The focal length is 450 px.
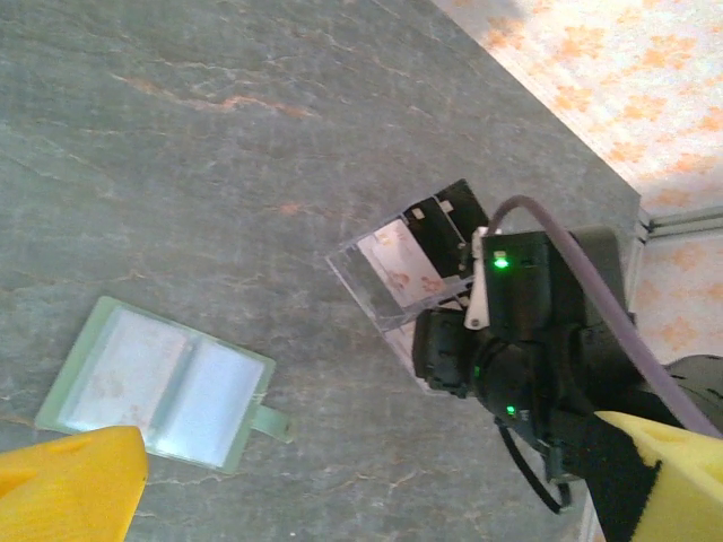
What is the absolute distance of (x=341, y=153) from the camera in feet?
1.56

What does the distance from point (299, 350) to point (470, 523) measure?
302 millimetres

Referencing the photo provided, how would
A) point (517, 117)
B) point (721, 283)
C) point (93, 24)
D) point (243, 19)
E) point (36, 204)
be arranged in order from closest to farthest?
point (36, 204) < point (93, 24) < point (243, 19) < point (517, 117) < point (721, 283)

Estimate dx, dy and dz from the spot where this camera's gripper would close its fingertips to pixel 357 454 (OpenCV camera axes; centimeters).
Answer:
(0.0, 15.2, 36.0)

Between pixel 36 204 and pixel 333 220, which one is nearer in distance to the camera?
pixel 36 204

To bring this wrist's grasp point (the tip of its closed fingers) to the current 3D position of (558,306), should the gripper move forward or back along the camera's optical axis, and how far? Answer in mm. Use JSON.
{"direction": "forward", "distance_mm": 136}

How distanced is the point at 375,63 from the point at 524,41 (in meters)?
0.22

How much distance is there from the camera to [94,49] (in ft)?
1.20

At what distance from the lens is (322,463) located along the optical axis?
17.08 inches

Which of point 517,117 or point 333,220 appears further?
point 517,117

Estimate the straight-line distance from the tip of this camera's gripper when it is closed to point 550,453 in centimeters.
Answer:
17.4

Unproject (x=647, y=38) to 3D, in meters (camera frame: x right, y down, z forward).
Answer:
(0.343, -0.274, 0.517)

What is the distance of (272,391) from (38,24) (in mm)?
359

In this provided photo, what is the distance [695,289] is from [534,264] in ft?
2.26

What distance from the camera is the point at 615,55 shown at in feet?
1.80

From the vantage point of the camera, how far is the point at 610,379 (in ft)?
0.73

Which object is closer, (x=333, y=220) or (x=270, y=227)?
(x=270, y=227)

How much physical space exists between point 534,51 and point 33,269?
2.011ft

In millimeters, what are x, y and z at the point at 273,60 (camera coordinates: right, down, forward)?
(-83, -213, 445)

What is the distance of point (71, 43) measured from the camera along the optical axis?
14.06 inches

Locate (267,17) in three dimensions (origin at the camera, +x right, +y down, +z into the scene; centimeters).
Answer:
(-9.0, -25.7, 44.5)

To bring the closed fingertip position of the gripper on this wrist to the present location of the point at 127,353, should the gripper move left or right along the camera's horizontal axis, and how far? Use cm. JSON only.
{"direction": "left", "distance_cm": 18.3}

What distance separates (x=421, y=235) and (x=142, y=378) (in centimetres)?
27.3

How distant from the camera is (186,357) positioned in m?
0.37

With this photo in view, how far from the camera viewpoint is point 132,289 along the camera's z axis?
36.5 centimetres

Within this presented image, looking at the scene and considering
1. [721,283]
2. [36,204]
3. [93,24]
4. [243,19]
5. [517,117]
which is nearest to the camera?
[36,204]

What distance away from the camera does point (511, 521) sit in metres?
0.55
